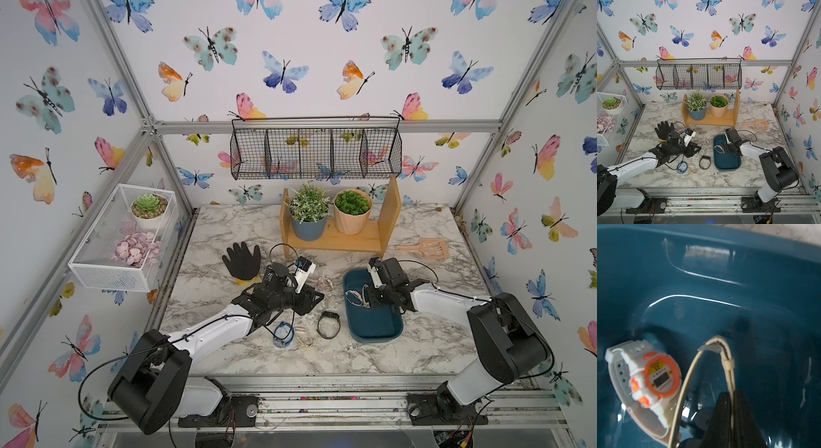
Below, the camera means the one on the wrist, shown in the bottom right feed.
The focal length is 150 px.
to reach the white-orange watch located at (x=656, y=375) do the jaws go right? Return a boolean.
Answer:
false
